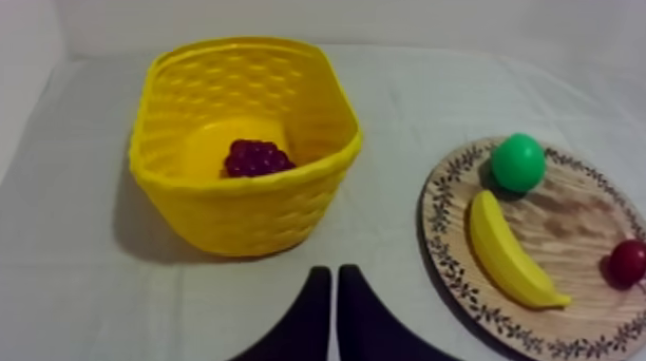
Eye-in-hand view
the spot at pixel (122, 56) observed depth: 0.63 m
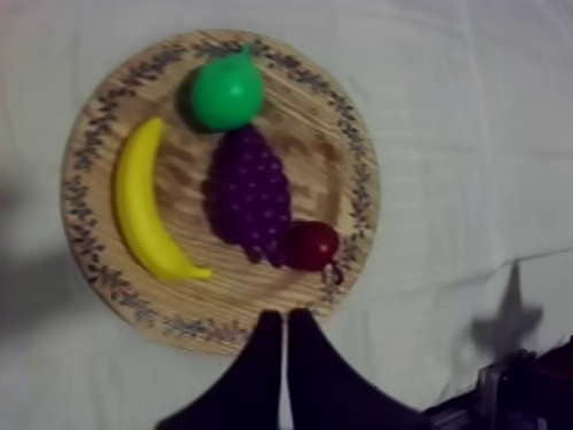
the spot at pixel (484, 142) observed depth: 0.58 m
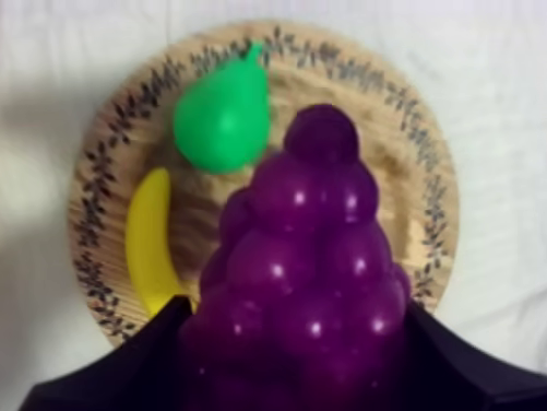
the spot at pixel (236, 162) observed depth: 0.28 m
